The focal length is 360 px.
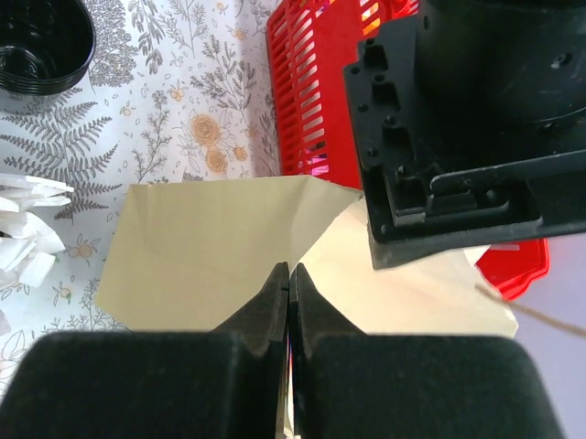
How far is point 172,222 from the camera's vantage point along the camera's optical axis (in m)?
0.22

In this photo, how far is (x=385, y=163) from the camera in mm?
119

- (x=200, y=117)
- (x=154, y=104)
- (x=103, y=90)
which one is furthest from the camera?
(x=200, y=117)

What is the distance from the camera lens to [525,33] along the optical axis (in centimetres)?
7.8

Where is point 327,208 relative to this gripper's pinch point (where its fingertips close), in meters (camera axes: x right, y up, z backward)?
(0.016, 0.026, -0.004)

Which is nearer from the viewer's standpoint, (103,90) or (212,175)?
(103,90)

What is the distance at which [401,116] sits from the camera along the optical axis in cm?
11.8

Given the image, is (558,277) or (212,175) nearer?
(212,175)

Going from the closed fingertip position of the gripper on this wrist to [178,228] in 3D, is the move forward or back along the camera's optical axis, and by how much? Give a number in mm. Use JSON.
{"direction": "forward", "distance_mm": 63}

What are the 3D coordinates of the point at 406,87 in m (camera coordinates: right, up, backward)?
(0.038, 0.046, -0.121)

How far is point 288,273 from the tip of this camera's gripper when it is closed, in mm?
21

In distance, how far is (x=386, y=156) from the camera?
0.12 metres

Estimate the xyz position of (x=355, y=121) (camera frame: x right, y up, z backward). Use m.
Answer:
(0.022, 0.036, -0.128)

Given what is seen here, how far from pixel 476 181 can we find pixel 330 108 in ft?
1.08

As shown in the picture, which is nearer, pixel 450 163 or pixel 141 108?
pixel 450 163

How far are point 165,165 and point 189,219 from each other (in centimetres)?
23.3

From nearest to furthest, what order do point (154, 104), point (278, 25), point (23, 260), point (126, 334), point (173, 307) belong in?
point (126, 334)
point (23, 260)
point (173, 307)
point (154, 104)
point (278, 25)

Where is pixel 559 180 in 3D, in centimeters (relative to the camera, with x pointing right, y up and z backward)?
(8.5, 1.4, -11.3)

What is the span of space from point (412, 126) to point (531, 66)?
36 millimetres

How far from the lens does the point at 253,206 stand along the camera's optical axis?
180 mm

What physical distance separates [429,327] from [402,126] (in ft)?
0.54

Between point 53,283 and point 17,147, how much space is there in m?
0.13

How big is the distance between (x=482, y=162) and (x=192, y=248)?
15.2 centimetres

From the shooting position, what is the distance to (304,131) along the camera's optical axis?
1.510 ft

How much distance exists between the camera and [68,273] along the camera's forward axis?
344mm

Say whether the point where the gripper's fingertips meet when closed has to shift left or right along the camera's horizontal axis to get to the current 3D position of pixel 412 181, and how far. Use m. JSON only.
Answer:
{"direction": "right", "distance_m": 0.039}

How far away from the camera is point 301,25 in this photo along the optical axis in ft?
1.47
